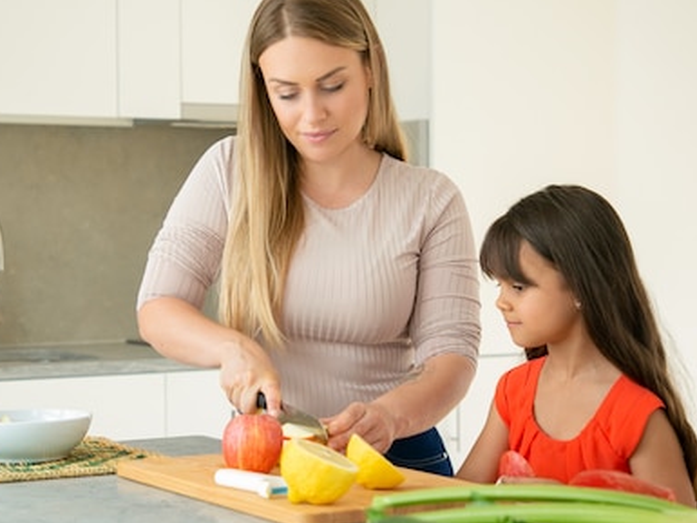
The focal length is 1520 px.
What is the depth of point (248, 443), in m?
1.869
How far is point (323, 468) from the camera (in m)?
1.645
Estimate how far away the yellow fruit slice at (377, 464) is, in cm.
177.4
